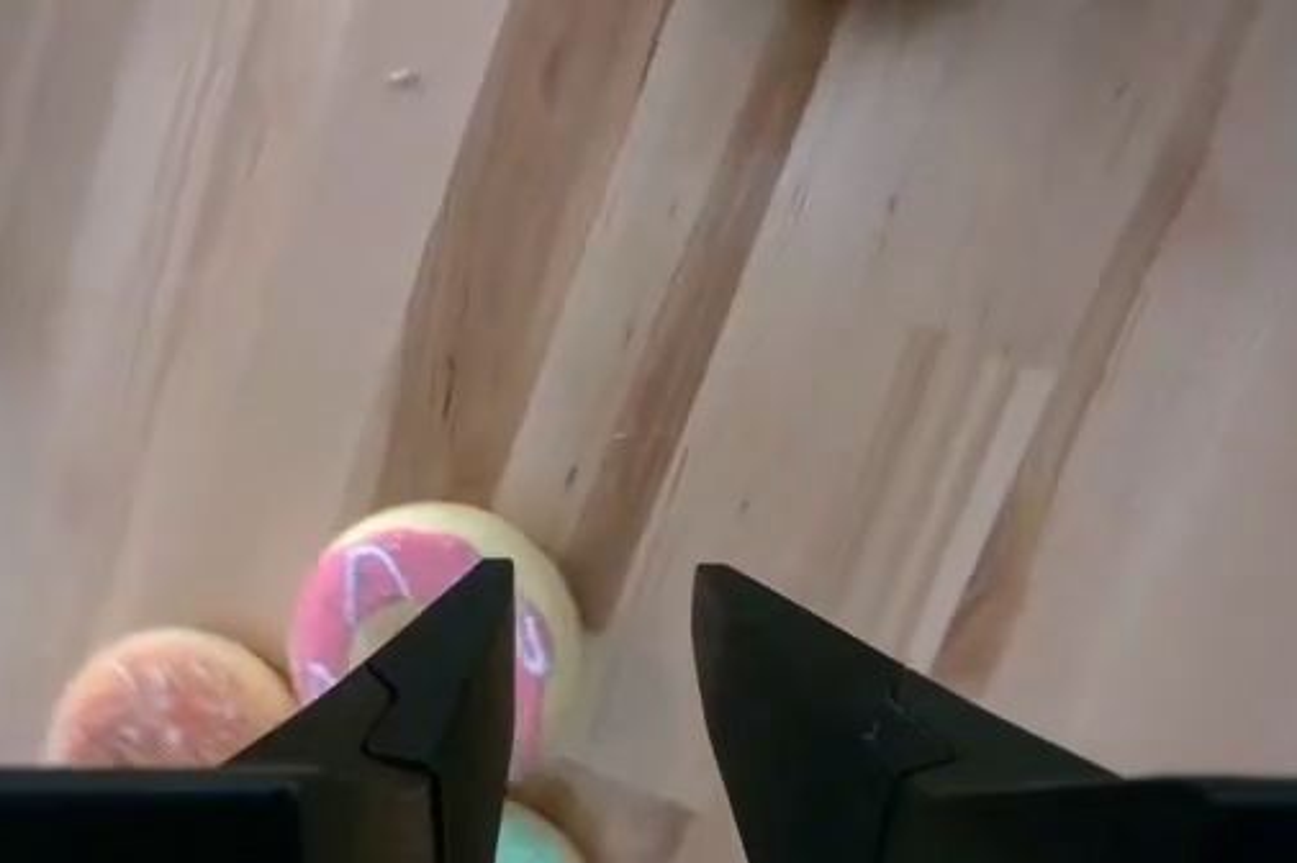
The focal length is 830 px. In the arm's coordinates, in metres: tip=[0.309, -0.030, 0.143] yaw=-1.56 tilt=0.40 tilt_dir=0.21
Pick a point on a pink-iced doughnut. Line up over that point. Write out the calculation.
Pink-iced doughnut: at (376, 604)
Where the gripper would land: (607, 553)
Gap right in the image ~ -0.064 m
Gap up in the image ~ -0.013 m
Image right, in the arm's axes = (cos(yaw), sin(yaw)) = (cos(-1.56), sin(-1.56)) = (0.011, -1.000)
Image up, in the arm's axes = (-sin(yaw), cos(yaw)) = (1.000, 0.011)
Move = gap right * image right + gap up * image up = -0.064 * (0.011, -1.000) + (-0.013) * (1.000, 0.011) = (-0.014, 0.064) m
Target = tip + move = (0.309, -0.030) + (-0.014, 0.064) = (0.295, 0.034) m
Length of the move = sqrt((-0.014)**2 + 0.064**2) = 0.066 m
Lined up to begin with (within 0.02 m)? 0.066 >= 0.02, so no
